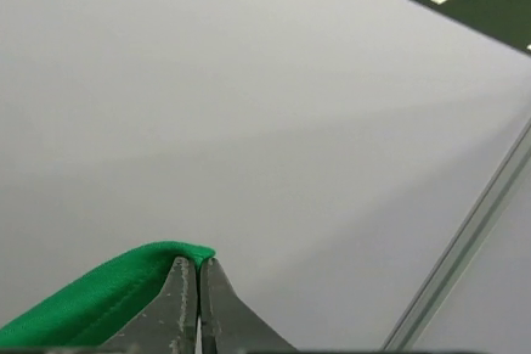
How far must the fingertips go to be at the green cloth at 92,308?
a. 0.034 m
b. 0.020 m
a
